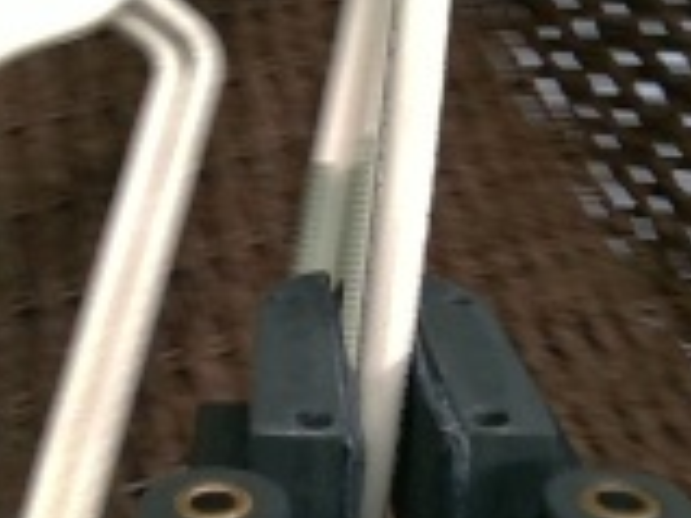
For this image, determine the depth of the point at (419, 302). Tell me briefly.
Depth: 10 cm.

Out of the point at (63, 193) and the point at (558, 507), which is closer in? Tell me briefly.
Going with the point at (558, 507).

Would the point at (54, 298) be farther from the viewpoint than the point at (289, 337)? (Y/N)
Y

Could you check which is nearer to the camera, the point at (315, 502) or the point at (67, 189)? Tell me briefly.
The point at (315, 502) is closer.

